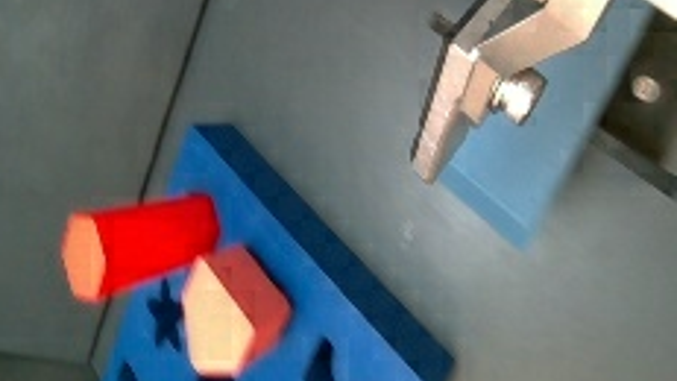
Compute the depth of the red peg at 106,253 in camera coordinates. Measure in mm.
270 mm

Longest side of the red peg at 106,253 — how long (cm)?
10.6 cm

